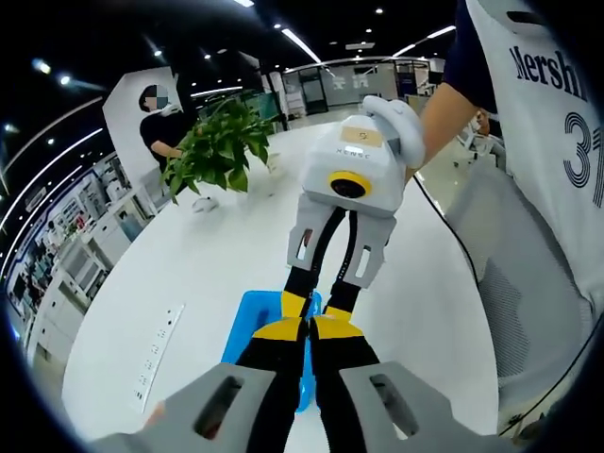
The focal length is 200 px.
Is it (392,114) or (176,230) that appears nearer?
(392,114)

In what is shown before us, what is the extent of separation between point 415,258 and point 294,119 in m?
6.531

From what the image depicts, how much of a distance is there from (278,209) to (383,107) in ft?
1.552

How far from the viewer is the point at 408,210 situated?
17.07 inches

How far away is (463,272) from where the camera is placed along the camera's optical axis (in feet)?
0.878

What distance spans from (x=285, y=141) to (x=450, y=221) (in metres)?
1.169

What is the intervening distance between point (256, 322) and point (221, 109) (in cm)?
59.8

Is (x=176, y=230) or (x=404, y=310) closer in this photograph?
(x=404, y=310)

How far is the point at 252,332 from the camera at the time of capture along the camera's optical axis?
0.281 m

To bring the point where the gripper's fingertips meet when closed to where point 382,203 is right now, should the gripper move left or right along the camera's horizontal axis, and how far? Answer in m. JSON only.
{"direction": "right", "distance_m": 0.050}

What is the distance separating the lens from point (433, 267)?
0.980 feet

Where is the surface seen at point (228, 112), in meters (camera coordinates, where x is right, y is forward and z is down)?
(-0.240, 0.516, -0.360)

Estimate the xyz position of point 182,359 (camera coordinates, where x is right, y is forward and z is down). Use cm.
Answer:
(-22.4, 25.3, 23.9)

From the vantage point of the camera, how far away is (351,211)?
0.171m

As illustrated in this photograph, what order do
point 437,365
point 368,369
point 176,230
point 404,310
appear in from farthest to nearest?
point 176,230, point 404,310, point 437,365, point 368,369

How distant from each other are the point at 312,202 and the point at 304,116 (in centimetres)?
677.0

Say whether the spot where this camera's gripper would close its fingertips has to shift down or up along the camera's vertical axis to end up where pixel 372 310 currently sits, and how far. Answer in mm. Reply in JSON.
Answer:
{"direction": "down", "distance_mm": 67}

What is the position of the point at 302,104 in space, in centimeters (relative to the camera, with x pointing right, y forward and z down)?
(-10.8, 562.8, -403.9)

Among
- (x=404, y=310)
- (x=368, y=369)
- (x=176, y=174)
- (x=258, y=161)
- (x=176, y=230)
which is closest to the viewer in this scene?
(x=368, y=369)

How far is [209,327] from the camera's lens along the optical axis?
1.005 ft

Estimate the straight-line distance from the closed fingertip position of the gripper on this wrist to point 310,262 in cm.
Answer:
5.5

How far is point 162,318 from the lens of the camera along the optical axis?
0.330 metres

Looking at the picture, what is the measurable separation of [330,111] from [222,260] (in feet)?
21.518

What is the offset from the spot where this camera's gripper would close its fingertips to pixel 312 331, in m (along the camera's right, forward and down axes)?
(0.000, -0.015, -0.001)

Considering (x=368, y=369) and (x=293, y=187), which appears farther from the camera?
(x=293, y=187)

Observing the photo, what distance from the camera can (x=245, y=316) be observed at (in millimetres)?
276

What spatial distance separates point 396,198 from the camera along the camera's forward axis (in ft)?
0.412
